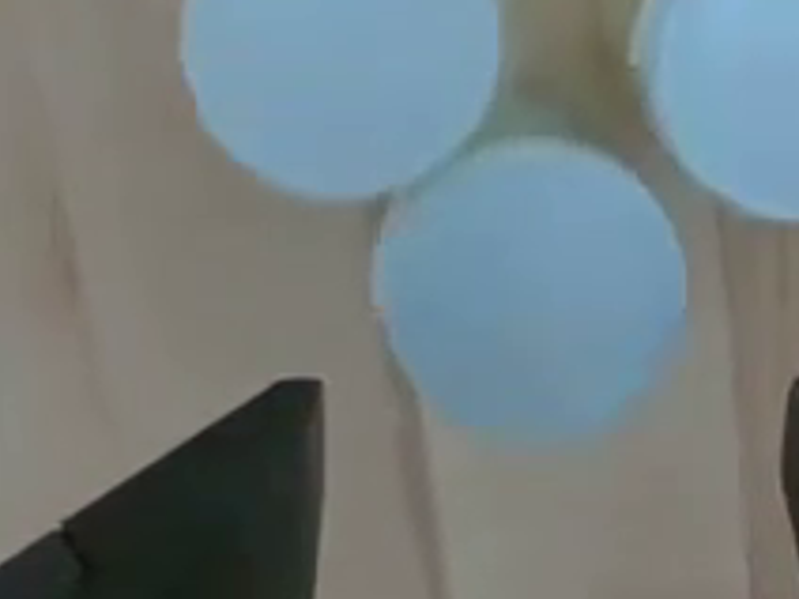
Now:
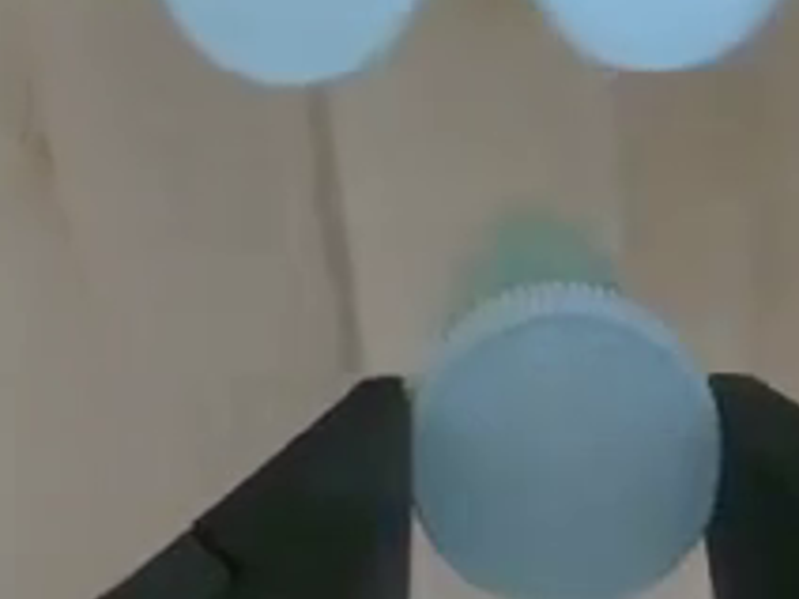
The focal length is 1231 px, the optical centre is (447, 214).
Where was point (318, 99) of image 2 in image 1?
[375, 216]
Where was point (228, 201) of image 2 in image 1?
[276, 320]
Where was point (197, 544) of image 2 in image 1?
on the gripper
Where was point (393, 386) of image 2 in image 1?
on the gripper
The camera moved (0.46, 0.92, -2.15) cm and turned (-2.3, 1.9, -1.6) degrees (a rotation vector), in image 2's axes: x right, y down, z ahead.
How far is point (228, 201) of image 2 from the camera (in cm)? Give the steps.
In image 1: (276, 320)
Lens distortion: small
With the camera's turn undone = (276, 320) rotated by (2.3, -1.9, 1.6) degrees = (232, 265)
Shift in y = 265 - 201 = 64 px
Pixels from centre = 265 - 214 = 51 px
Depth = (focal length * move down - pixels from centre * move ahead) / shift = (1231 * 0.92 - 51 * (-2.15)) / 64 = (1132.52 - (-109.65)) / 64 = 1242.17 / 64 = 19.4 cm
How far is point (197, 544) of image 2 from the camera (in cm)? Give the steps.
In image 1: it moves with the camera, so can't triangulate
Depth: about 7.3 cm
